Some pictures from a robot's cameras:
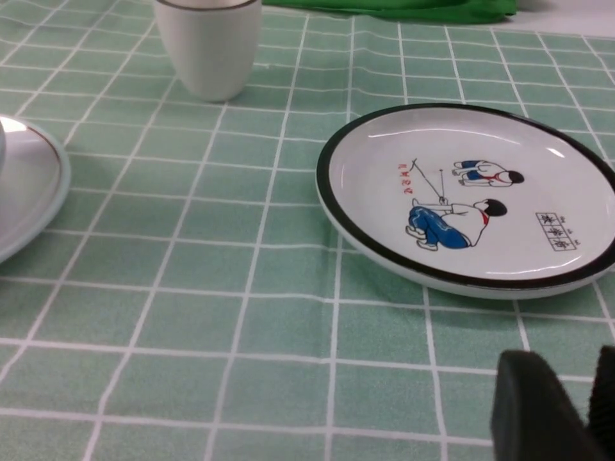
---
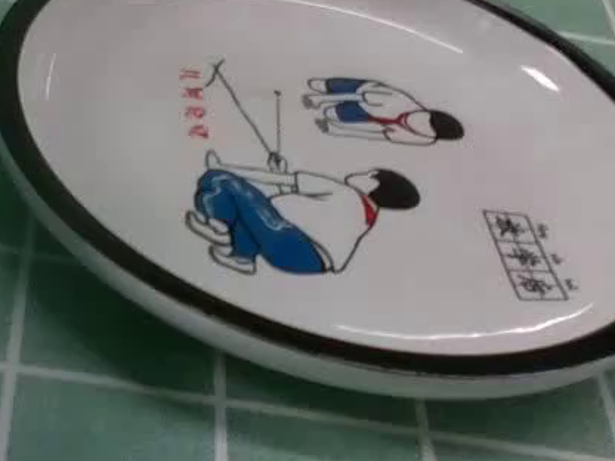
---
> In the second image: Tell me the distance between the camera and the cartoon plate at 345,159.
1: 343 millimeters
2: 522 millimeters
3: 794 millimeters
1
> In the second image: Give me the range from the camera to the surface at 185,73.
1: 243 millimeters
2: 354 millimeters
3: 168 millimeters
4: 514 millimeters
2
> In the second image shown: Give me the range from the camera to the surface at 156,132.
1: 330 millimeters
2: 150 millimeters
1
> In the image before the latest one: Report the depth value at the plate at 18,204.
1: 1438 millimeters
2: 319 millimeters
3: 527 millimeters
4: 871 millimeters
2
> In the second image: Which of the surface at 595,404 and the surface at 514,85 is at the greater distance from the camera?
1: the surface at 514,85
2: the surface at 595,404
1
